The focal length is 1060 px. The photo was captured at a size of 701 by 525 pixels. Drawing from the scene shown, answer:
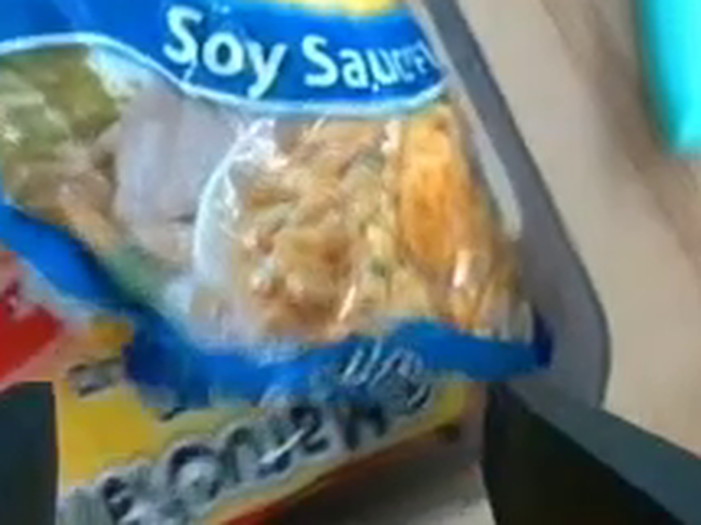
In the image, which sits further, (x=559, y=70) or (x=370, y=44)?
(x=559, y=70)

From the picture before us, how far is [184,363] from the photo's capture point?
0.498 feet

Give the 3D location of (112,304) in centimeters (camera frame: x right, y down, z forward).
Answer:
(-3.4, 0.6, 14.7)

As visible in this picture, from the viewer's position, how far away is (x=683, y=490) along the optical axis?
0.082m

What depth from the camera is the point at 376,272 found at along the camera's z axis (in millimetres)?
162

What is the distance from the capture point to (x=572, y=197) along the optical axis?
0.922 feet

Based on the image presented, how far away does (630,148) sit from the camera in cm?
28.3

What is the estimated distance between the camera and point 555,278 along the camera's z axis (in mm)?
198

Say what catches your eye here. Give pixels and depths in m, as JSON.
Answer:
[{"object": "blue-and-yellow soy-sauce noodle packet", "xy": [200, 138], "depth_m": 0.149}]

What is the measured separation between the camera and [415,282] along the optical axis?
0.565 feet

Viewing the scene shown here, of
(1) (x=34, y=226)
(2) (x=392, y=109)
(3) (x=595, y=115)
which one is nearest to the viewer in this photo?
(1) (x=34, y=226)

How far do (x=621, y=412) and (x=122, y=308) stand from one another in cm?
16.2

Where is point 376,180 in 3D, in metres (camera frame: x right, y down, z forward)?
(0.003, -0.013, 0.167)

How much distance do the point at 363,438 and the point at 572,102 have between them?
114 millimetres

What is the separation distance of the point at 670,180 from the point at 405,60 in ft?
0.395

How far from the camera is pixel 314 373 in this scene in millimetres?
159

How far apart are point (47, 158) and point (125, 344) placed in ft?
0.210

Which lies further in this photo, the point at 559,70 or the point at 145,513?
the point at 559,70
